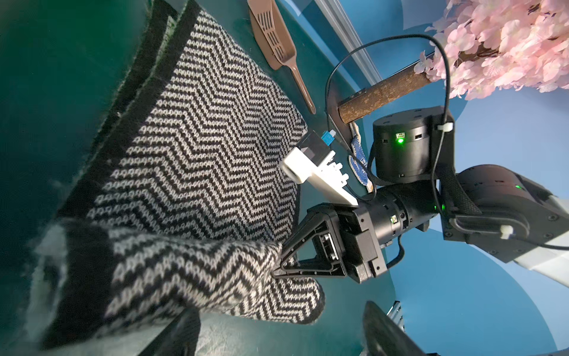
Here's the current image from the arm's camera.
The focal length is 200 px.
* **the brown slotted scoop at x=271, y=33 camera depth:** 33.2 cm
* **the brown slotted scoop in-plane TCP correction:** 1.7 cm to the left, then 15.0 cm up
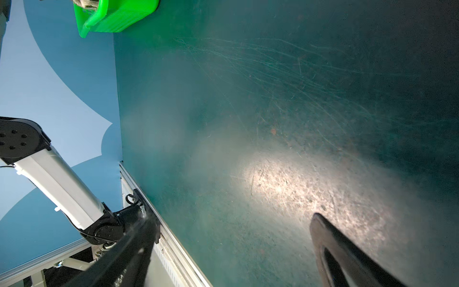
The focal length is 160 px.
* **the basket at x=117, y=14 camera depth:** 30.0 cm
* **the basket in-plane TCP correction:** 21.3 cm to the left, then 14.7 cm up
